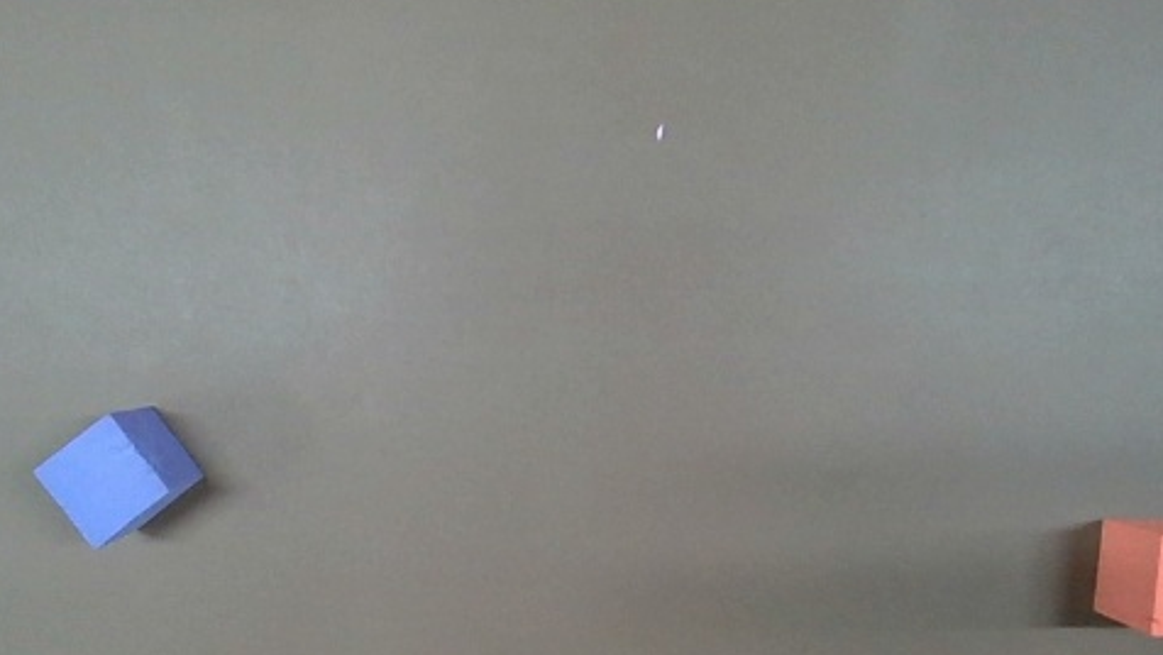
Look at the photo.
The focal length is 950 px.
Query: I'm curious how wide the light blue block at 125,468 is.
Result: Looks like 77 mm.
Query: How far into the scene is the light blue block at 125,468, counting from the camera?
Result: The depth is 559 mm.
